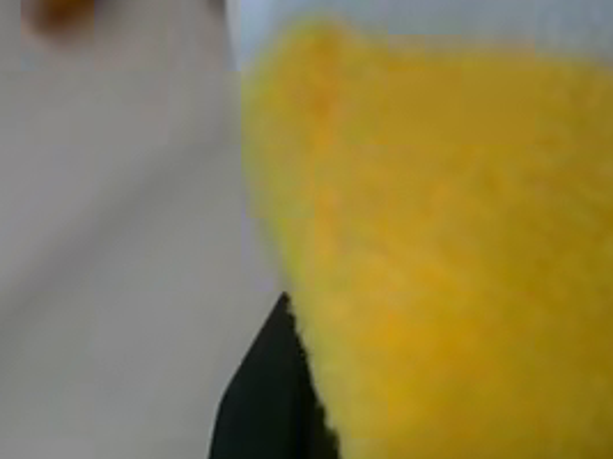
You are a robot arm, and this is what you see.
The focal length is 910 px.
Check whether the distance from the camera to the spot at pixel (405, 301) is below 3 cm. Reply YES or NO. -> NO
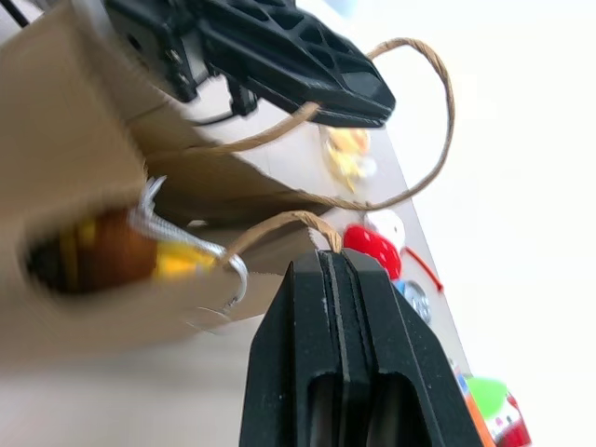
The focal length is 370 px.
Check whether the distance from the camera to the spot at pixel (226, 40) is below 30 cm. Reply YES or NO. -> YES
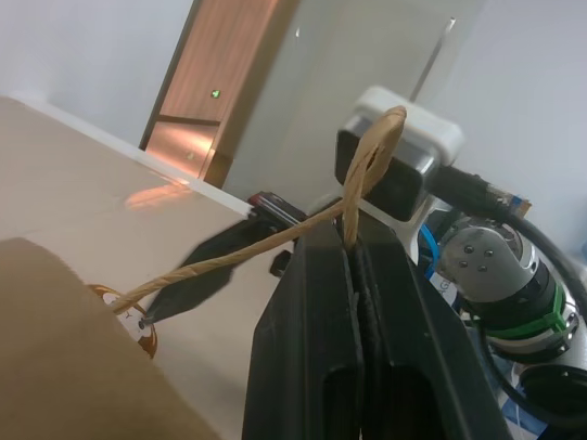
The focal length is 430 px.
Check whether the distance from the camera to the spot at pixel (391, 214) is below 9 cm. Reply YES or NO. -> NO
